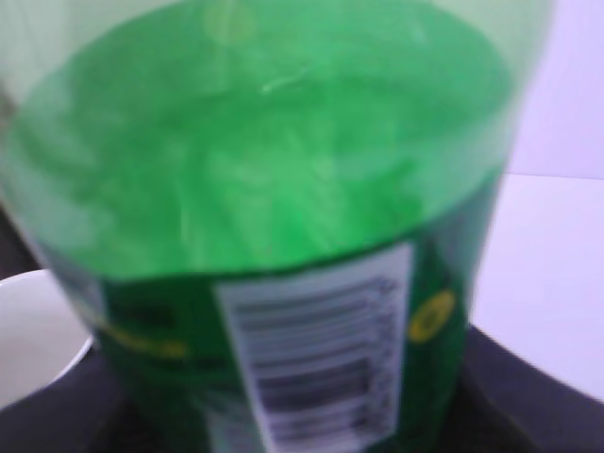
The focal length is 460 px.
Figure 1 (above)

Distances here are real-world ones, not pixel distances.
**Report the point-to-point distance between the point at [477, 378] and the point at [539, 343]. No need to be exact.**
19cm.

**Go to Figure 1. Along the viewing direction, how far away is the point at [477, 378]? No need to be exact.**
7cm.

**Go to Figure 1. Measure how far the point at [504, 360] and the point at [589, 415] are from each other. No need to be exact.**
2cm.

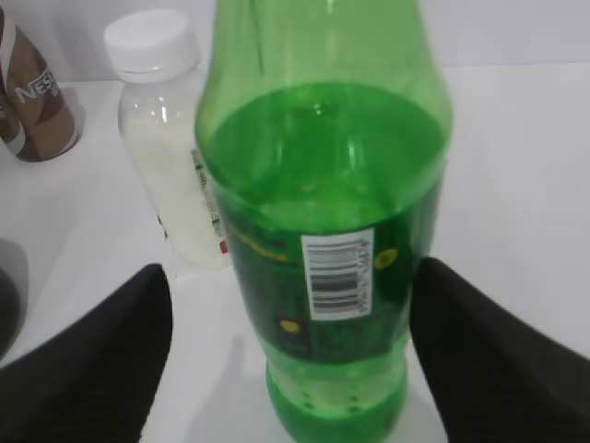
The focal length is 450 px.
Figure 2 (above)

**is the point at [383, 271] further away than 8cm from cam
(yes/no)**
Yes.

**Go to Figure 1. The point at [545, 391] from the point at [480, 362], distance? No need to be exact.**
1cm.

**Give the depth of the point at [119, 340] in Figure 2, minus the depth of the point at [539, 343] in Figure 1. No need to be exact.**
-15cm.

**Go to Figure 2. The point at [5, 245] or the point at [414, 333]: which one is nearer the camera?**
The point at [414, 333].

